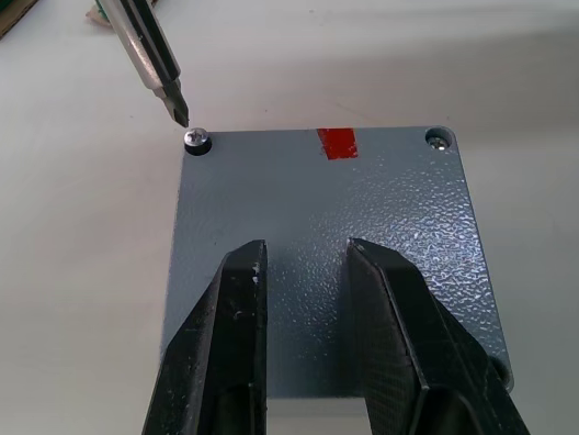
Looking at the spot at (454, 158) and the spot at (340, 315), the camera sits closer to the spot at (340, 315).
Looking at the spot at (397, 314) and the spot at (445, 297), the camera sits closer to the spot at (397, 314).
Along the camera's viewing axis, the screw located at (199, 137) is 11.7 centimeters out.
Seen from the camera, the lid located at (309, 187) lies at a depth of 11.5 centimeters.
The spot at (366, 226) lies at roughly 11.0 centimeters from the camera.
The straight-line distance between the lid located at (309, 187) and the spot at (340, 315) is 3.5 centimeters.
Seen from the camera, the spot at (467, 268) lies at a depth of 10.6 centimeters.
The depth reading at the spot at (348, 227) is 11.0 centimeters.
